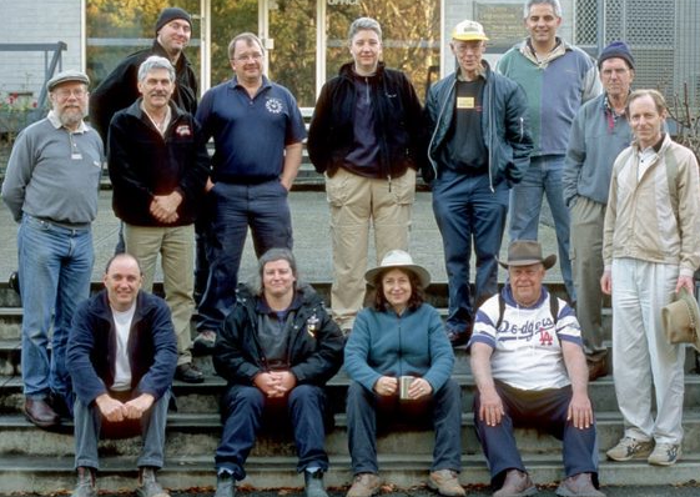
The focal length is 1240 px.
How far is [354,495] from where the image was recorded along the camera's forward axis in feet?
20.6

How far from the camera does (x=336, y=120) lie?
754cm

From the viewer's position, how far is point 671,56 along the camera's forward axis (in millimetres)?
15043

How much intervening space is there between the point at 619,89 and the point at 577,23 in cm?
933

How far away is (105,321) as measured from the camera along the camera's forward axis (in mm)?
6485

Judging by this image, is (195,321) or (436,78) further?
(436,78)

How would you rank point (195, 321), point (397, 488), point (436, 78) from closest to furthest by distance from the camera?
point (397, 488) → point (195, 321) → point (436, 78)

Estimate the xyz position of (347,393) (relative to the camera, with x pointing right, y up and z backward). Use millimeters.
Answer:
(-14, -793, -6782)

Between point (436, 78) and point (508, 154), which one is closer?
point (508, 154)

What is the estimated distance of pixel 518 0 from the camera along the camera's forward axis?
16275mm

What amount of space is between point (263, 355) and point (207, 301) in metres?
0.94

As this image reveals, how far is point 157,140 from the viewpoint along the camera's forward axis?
7.05 meters

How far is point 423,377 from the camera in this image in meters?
6.54

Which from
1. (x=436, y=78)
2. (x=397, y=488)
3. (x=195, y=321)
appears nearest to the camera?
(x=397, y=488)

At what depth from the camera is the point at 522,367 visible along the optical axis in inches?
261

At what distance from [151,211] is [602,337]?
9.00 ft

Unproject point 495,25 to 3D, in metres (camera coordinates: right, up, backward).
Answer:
(1.87, 2.86, -15.98)

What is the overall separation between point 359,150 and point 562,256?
1.46 meters

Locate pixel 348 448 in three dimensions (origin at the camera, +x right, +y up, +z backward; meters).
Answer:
(-0.01, -1.06, -6.60)

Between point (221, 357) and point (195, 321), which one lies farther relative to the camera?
point (195, 321)

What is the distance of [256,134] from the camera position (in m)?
7.38

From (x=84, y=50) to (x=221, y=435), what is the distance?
10.8 metres

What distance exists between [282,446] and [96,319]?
4.04 ft
